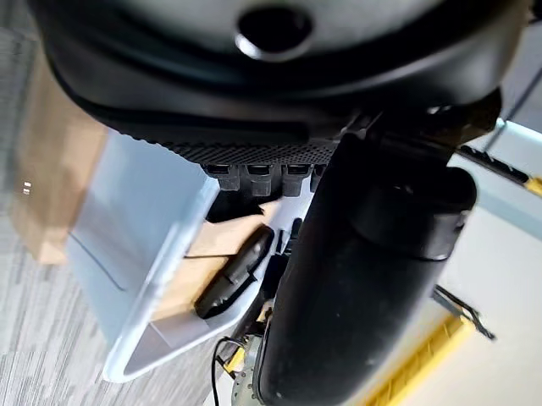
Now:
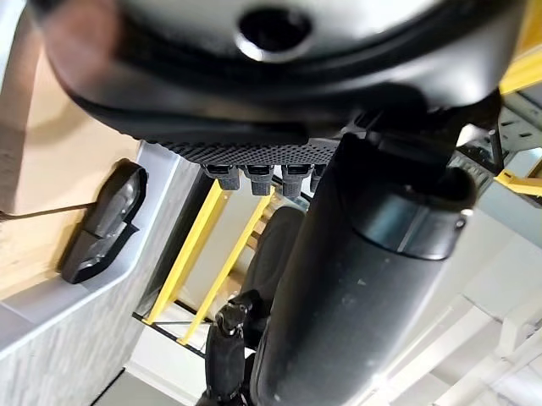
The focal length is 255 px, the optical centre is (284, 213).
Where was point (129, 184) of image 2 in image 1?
[258, 242]
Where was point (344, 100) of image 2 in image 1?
on the gripper
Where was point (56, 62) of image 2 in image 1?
on the gripper
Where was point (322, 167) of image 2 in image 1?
on the gripper
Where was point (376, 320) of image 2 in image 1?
moved
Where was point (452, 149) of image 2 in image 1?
on the gripper
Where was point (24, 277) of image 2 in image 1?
[172, 306]
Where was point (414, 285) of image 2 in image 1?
on the gripper
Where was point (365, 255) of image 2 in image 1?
on the gripper
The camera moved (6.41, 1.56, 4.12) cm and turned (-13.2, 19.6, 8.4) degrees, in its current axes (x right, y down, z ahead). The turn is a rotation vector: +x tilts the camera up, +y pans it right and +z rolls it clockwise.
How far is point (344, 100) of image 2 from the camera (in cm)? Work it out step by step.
In image 1: it moves with the camera, so can't triangulate
Estimated depth ≈ 5.2 cm
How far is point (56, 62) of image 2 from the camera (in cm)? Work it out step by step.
In image 1: it moves with the camera, so can't triangulate
Estimated depth ≈ 5.1 cm
